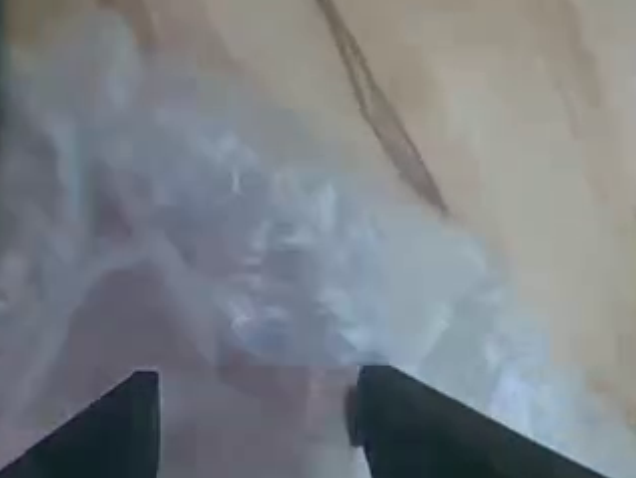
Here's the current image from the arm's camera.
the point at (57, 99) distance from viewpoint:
18.9 cm
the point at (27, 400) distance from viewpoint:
18.7 cm
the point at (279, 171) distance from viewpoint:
20.2 cm
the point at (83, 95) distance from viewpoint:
19.1 cm
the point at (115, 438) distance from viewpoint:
7.3 cm
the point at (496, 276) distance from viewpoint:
21.2 cm
